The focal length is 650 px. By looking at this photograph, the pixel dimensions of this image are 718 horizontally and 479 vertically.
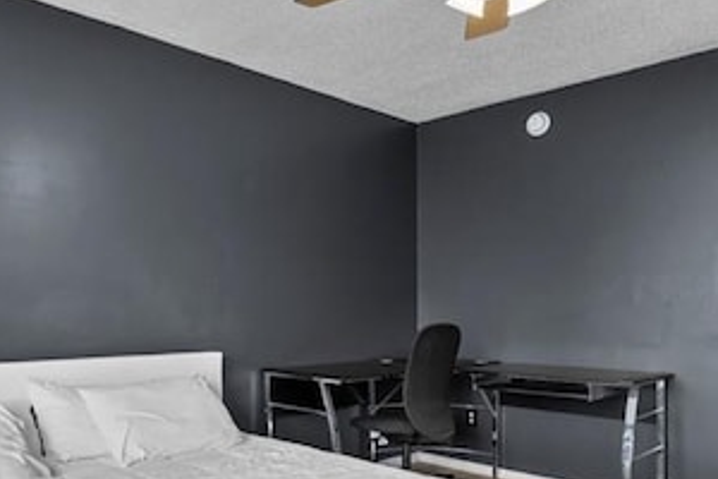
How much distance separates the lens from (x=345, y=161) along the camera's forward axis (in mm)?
4699

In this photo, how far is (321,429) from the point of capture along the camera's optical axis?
13.7 feet

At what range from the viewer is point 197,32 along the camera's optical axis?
3439 mm

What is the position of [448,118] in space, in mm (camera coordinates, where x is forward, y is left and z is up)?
(5292, -603, 879)

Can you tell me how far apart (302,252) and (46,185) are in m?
1.79

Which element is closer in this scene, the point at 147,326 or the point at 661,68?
the point at 147,326

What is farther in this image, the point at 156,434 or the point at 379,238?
the point at 379,238

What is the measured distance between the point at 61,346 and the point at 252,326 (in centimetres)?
125

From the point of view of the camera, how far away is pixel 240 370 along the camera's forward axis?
12.3ft

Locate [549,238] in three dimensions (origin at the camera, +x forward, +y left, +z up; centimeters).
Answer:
(477, -120, -2)

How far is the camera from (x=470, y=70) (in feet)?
14.2

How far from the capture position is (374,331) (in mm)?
4800

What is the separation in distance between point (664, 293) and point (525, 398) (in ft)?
3.51

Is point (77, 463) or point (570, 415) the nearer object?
point (77, 463)

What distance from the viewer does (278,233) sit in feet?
13.5

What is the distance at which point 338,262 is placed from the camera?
455 cm

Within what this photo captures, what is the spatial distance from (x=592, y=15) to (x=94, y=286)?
2783 mm

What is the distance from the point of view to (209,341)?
3.59m

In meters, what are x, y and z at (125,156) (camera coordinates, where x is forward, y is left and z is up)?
(3.26, 1.22, 0.43)

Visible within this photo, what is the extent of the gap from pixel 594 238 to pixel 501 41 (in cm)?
146

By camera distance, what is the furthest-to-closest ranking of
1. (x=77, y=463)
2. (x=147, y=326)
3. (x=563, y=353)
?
1. (x=563, y=353)
2. (x=147, y=326)
3. (x=77, y=463)

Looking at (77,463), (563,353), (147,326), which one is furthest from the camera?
(563,353)

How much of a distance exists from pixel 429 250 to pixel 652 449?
6.48 feet
